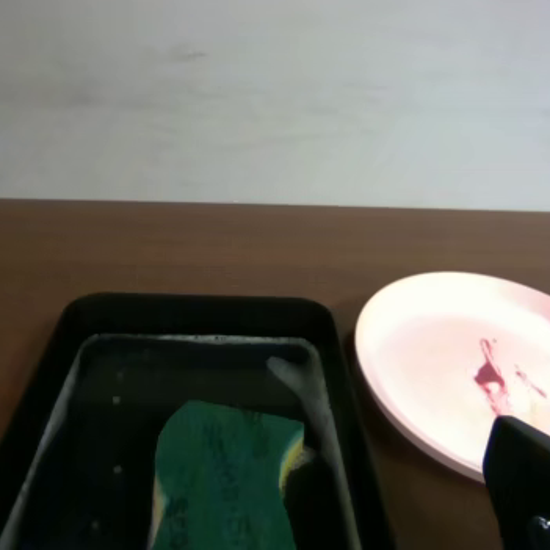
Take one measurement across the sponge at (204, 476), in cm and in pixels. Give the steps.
Real size ≈ 6.4 cm
Edges: (155, 474), (279, 479)
Size in the image = √((279 − 155)² + (479 − 474)²) = 124 px
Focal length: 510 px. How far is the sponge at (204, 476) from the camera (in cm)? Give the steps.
Distance from the camera = focal length × real size / size in the image = 510 × 6.4 / 124 = 26.3 cm
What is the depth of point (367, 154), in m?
0.602
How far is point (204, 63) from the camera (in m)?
0.552
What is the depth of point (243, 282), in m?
0.488
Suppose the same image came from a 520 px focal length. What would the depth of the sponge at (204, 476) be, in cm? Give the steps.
Distance from the camera = focal length × real size / size in the image = 520 × 6.4 / 124 = 26.8 cm
